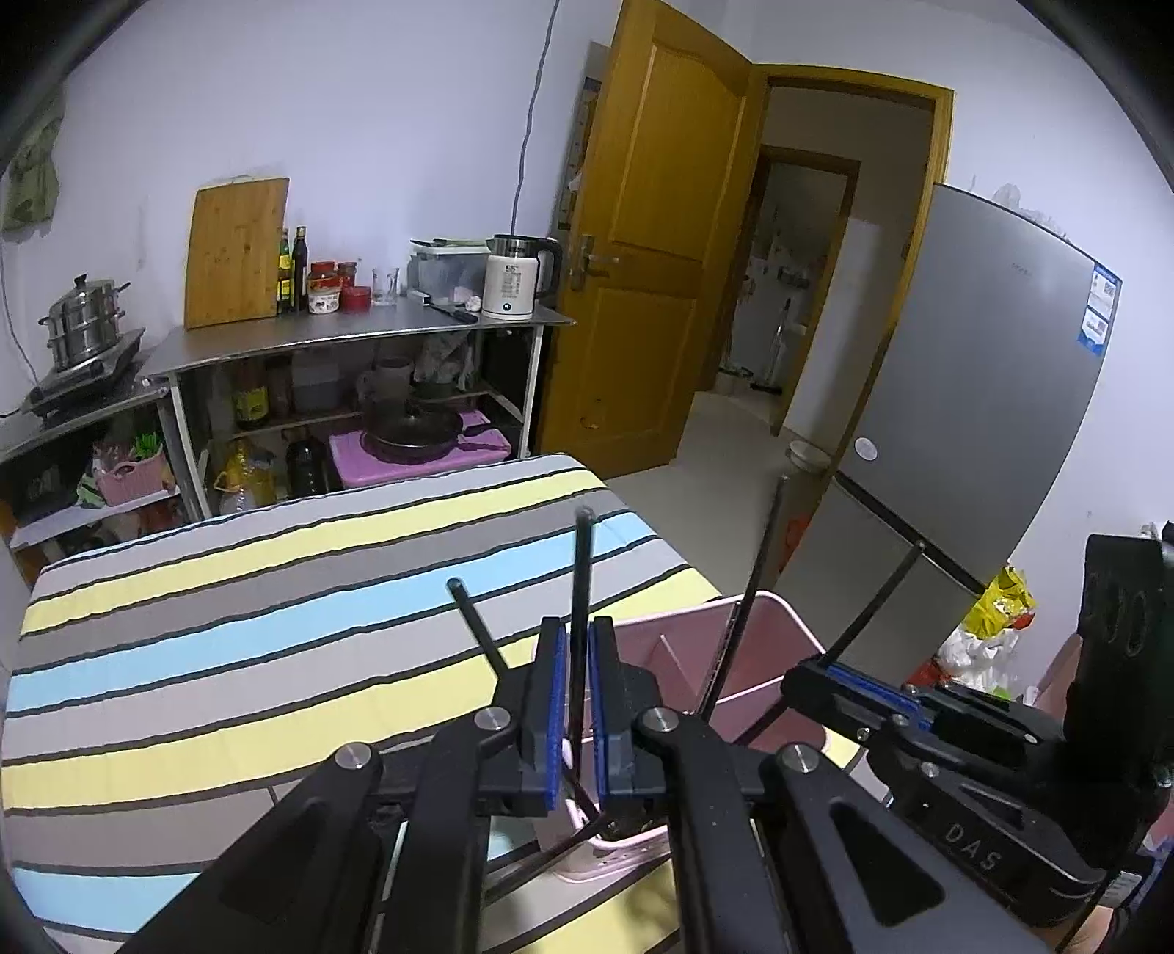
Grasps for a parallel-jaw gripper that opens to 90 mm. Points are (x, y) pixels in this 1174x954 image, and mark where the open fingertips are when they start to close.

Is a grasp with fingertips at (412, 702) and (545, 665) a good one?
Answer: Yes

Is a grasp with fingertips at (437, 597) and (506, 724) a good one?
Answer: Yes

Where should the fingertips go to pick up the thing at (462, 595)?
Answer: [[431, 664], [503, 645]]

